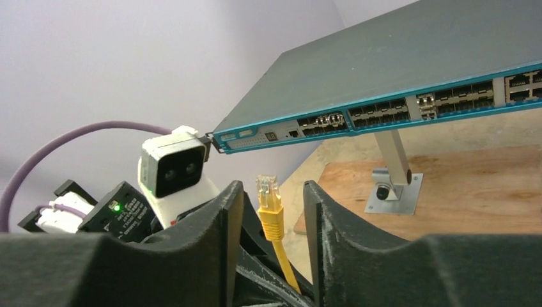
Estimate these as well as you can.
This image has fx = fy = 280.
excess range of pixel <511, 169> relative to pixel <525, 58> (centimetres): 23.5
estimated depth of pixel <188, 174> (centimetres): 21.8
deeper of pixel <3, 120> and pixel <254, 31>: pixel <254, 31>
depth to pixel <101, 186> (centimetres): 65.8
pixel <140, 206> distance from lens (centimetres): 26.5
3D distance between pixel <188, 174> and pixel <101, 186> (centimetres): 56.3
